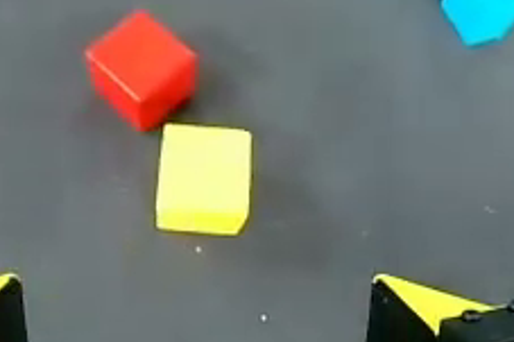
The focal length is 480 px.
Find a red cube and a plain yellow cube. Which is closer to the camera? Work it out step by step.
Red cube: pixel (141, 64), depth ≈ 17.3 cm
Plain yellow cube: pixel (202, 198), depth ≈ 15.0 cm
Compare the depths: 15.0 < 17.3
Answer: plain yellow cube
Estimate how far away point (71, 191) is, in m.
0.18
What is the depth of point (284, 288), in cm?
16.8
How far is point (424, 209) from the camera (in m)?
0.18
